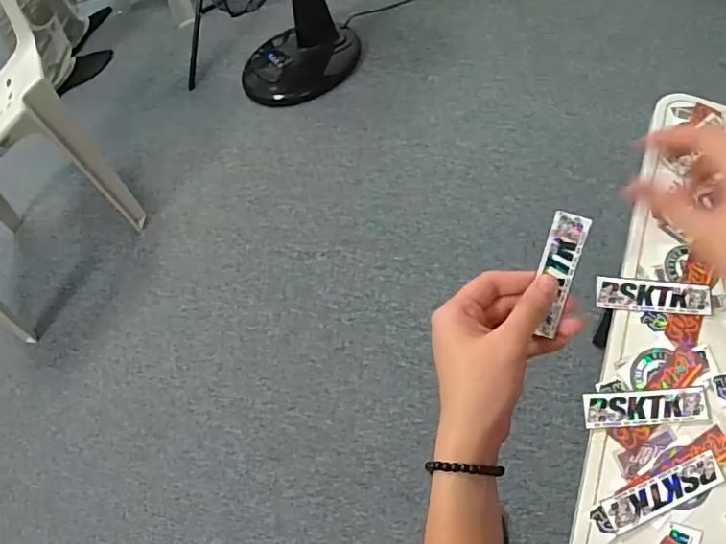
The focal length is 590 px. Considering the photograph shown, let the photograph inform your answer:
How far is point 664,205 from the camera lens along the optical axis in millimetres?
317

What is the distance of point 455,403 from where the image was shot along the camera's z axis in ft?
1.125

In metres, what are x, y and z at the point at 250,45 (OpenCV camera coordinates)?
(-0.327, -0.568, 1.409)

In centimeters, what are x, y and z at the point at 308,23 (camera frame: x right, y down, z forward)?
(-16.3, -53.8, 121.8)

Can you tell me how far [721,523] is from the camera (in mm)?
289

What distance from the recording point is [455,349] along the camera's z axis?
352 mm

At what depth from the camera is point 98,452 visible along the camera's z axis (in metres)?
0.981

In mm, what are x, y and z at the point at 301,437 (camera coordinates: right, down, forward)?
(-106, 250, 912)

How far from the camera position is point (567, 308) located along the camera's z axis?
36.8 cm

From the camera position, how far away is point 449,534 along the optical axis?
315 millimetres

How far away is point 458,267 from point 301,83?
2.078 feet

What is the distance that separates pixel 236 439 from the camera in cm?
93.3

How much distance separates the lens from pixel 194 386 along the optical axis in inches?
39.25
